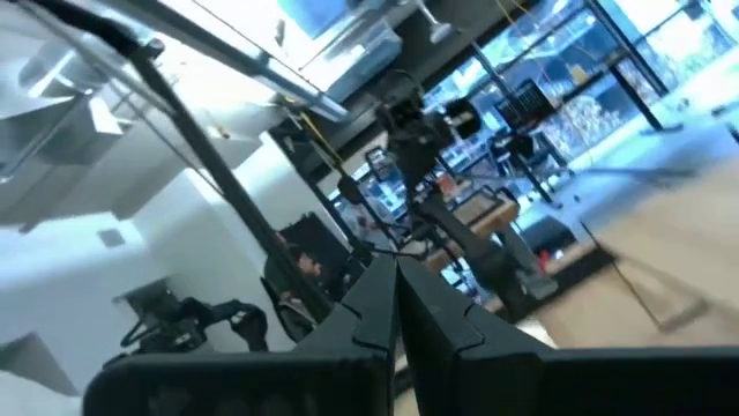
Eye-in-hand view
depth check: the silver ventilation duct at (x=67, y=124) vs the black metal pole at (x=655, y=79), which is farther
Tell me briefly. The black metal pole is the more distant one.
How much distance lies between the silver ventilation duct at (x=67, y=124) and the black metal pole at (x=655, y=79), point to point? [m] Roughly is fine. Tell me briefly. Around 5.84m.
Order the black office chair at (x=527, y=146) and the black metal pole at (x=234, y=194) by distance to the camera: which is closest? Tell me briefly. It looks like the black metal pole is nearer.
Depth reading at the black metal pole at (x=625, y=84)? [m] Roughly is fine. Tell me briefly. Close to 4.28m.
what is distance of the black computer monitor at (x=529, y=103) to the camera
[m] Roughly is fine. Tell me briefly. 4.32m.
